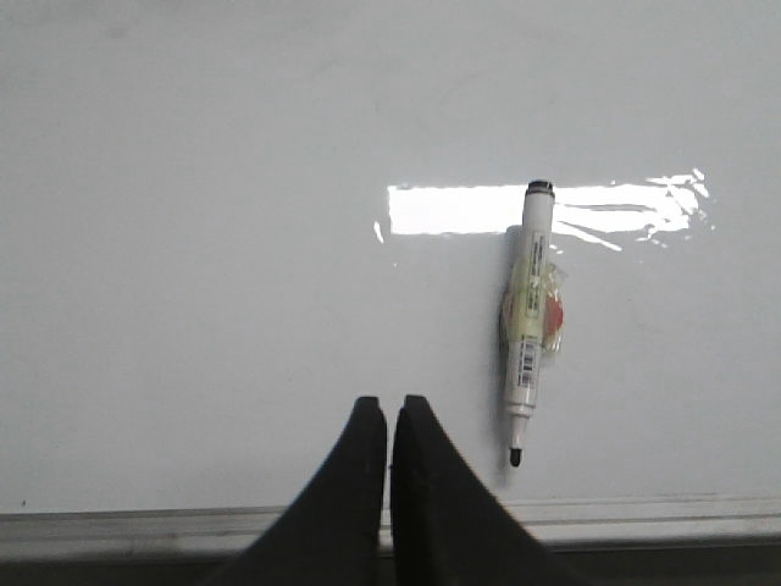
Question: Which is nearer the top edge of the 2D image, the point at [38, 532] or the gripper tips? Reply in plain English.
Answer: The gripper tips are closer to the top edge than the point at [38, 532].

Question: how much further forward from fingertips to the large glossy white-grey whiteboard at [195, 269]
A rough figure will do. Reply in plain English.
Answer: Only counting the approach direction, the large glossy white-grey whiteboard at [195, 269] is forward of the fingertip plane by 19 centimeters.

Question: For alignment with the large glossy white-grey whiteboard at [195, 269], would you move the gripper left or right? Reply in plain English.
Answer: To bring the tool in line with the large glossy white-grey whiteboard at [195, 269], nudge it left.

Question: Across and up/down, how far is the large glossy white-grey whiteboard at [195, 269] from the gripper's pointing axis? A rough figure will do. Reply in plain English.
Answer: The alignment correction needed for the large glossy white-grey whiteboard at [195, 269] in the end effector's frame is 10 centimeters to the left and 4 centimeters down.

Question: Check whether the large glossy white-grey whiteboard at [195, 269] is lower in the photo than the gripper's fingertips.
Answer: No.

